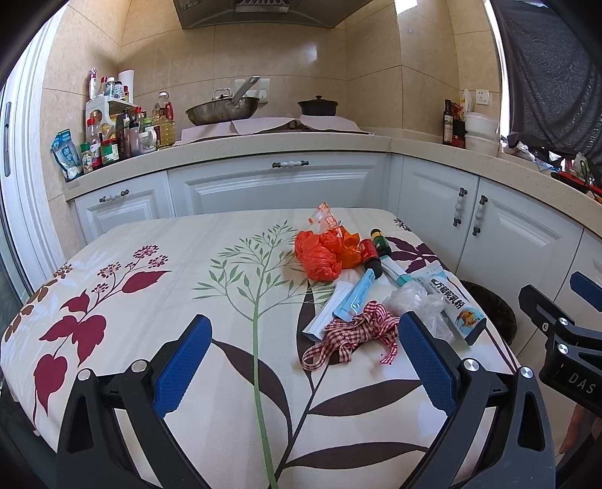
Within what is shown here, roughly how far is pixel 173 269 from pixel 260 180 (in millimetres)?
476

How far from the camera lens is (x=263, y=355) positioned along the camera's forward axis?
0.617 feet

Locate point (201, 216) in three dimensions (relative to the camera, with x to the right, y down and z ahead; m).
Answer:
(-0.249, -0.087, 0.515)

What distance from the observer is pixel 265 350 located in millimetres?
193

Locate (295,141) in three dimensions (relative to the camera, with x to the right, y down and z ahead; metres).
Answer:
(-0.028, -0.349, 0.664)

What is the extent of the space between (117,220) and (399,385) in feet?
2.75

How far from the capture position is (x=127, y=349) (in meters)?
0.17

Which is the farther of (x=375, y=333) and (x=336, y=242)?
(x=336, y=242)

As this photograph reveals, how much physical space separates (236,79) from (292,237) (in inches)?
39.14

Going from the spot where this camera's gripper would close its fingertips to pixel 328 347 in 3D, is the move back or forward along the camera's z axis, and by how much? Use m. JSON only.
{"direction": "forward", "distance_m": 0.057}

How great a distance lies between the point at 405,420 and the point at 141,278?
0.37m

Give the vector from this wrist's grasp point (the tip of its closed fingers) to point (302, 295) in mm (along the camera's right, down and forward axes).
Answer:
(-1, 14, 131)

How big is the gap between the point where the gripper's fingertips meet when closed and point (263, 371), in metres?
0.08

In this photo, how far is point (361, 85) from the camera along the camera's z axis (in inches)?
39.50

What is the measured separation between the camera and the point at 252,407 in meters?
0.14

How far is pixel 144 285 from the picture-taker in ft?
0.89

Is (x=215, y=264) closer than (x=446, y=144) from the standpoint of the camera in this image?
Yes

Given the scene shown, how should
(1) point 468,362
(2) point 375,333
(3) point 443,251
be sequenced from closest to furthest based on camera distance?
(1) point 468,362 → (2) point 375,333 → (3) point 443,251

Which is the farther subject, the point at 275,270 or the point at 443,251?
the point at 443,251

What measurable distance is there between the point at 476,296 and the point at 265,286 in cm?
60.5

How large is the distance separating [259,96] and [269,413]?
1.26m

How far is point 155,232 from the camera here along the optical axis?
444 mm

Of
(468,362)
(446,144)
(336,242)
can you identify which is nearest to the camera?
(468,362)

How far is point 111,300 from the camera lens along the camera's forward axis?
9.35 inches

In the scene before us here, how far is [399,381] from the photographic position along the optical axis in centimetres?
15.7

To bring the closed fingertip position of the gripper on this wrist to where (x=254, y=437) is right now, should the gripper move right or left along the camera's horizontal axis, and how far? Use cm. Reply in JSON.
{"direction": "left", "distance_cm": 3.4}

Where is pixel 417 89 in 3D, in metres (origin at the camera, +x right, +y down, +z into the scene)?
(0.514, -0.742, 0.763)
